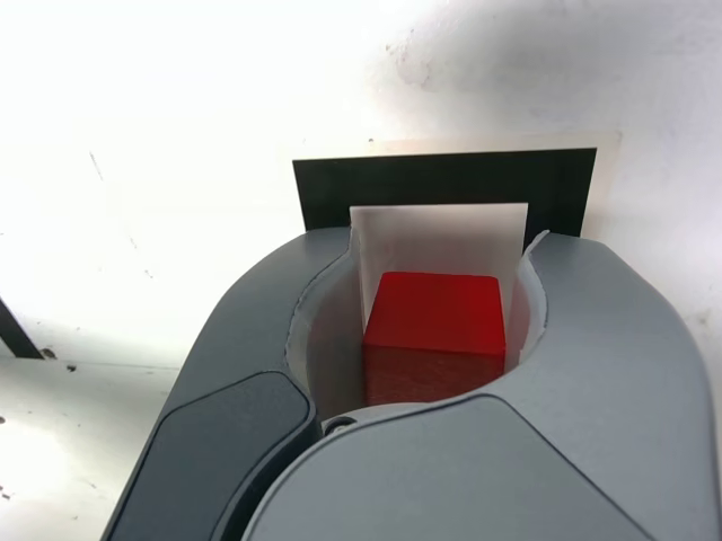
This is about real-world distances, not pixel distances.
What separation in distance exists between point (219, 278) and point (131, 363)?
89 millimetres

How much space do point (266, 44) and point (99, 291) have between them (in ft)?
0.470

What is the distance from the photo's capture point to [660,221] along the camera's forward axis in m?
0.142

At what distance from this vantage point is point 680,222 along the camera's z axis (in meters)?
0.142

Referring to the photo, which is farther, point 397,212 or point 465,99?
point 397,212

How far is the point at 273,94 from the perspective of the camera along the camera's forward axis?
141 millimetres

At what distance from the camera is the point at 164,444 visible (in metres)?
0.067

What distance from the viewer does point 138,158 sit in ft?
0.533

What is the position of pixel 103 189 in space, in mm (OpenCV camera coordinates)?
(-101, -32, 173)

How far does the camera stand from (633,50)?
0.117 m

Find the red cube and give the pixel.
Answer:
(434,331)

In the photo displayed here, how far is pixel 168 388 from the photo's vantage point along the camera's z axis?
0.241m

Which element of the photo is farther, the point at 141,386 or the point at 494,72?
the point at 141,386

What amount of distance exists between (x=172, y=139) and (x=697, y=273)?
0.622ft

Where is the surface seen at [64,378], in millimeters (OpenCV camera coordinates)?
(-171, 62, 254)

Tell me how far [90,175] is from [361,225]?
108 mm

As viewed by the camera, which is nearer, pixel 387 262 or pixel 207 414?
pixel 207 414

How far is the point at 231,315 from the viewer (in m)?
0.090
